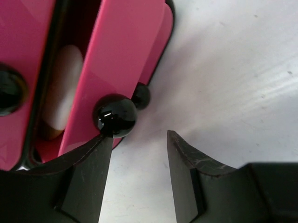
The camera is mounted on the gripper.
Input: what depth is the round black knob @ (x=115, y=116) at
I need it in cm. No need to be exact. Don't use digits.
Output: Thirteen centimetres.
Input: whats closer to the camera pixel (x=293, y=129) or pixel (x=157, y=106)
Output: Pixel (x=293, y=129).
Input: Which is closer: pixel (x=96, y=92), pixel (x=46, y=183)?
Output: Pixel (x=46, y=183).
Input: Checking: how far is pixel (x=126, y=176) from my camera right now, in cm? No need to be exact. Don't use digits.
Output: Twenty-five centimetres.
Input: Pixel (x=61, y=81) closer than 30 centimetres to the lens? True or false?
Output: True.
Input: the depth at pixel (x=133, y=134), in cm? No need to be exact. Don't use digits.
Output: Twenty-four centimetres.
Input: How far does pixel (x=293, y=129) sit from pixel (x=126, y=176), in cm? No need to be exact. Don't use digits.
Output: Twenty centimetres.
